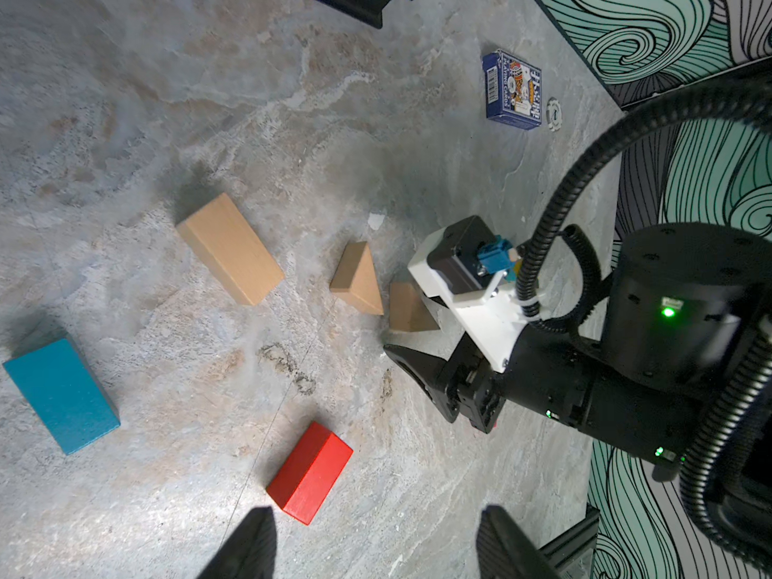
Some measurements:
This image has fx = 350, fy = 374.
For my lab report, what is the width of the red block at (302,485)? approx. 3.8cm
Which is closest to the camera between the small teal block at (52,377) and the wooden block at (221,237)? the small teal block
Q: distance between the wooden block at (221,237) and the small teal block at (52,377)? approx. 10.2cm
